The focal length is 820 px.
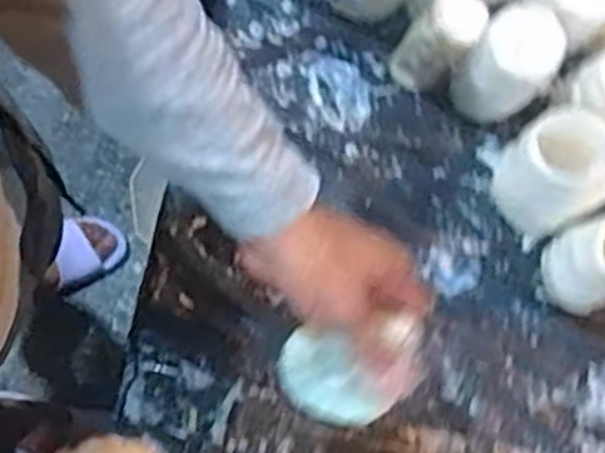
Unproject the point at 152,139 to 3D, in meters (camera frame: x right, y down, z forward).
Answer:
(-0.082, -0.047, 0.440)

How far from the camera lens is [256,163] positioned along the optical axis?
0.46 m

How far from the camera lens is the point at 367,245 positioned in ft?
1.57

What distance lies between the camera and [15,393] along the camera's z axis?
124.9cm

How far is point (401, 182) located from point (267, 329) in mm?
176

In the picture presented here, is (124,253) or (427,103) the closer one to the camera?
(427,103)

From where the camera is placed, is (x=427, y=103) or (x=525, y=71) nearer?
(x=525, y=71)

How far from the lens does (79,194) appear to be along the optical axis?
133.8 cm

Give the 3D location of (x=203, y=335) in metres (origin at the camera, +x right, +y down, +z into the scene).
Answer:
(-0.081, 0.089, 0.662)

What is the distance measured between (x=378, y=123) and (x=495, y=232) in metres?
0.14

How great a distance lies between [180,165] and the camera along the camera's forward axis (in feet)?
1.47

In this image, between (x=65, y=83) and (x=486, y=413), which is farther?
(x=486, y=413)

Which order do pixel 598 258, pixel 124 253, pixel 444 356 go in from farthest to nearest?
pixel 124 253
pixel 444 356
pixel 598 258

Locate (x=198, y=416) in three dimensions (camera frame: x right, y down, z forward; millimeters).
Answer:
(-83, 151, 645)

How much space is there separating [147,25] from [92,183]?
0.98 m

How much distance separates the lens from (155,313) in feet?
2.17

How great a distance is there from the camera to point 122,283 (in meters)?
1.33

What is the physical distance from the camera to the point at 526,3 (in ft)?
2.17

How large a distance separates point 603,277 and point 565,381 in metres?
0.11

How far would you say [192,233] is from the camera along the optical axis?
0.68 metres

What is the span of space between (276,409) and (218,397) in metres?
0.05

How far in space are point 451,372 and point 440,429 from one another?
48 mm

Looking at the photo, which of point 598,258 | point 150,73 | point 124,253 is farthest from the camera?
point 124,253
